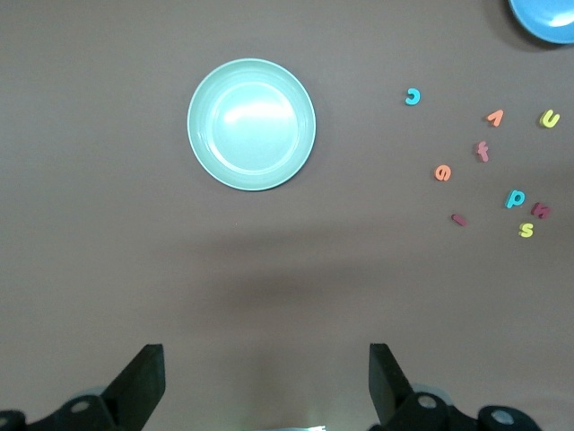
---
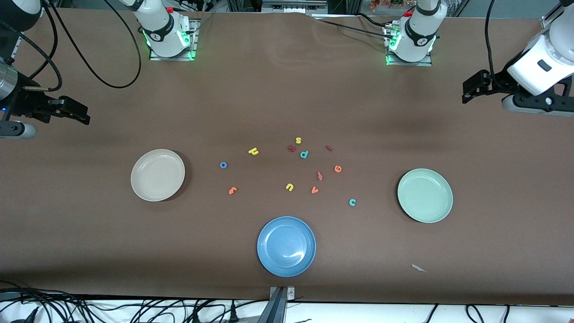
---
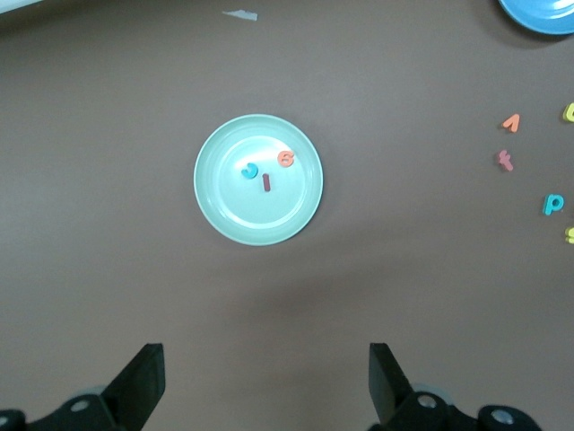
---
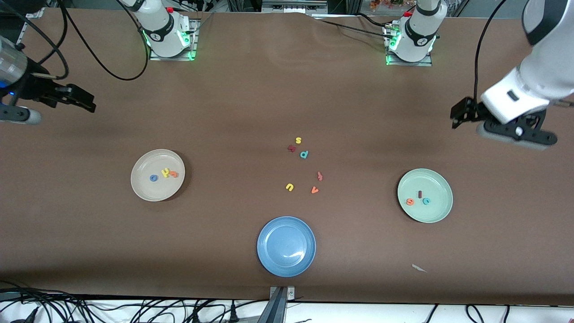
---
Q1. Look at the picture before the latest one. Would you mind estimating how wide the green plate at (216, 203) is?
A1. 19.7 cm

